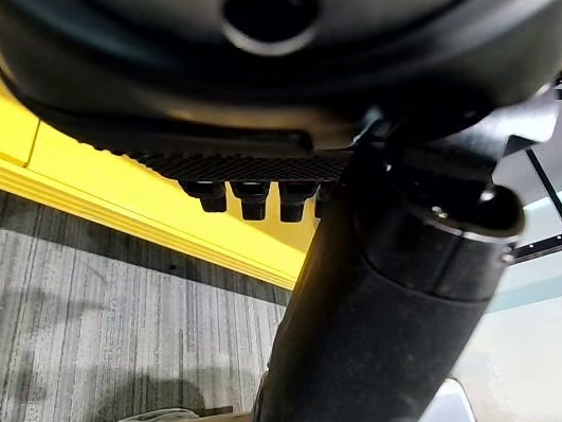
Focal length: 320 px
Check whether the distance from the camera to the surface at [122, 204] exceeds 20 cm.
Yep.
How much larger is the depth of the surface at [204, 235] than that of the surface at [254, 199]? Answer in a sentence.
The surface at [204, 235] is farther from the camera than the surface at [254, 199] by 38.9 cm.
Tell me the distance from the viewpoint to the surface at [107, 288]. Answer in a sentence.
Relative to the camera, the surface at [107, 288] sits at a depth of 54.9 cm.
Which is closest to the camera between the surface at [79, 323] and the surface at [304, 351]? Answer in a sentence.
Looking at the surface at [79, 323] and the surface at [304, 351], what sits nearer the lens is the surface at [304, 351].
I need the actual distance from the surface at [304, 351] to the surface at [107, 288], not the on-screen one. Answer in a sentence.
The distance from the surface at [304, 351] to the surface at [107, 288] is 57.7 cm.
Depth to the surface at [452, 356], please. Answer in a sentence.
The surface at [452, 356] appears at a camera distance of 7.0 cm.
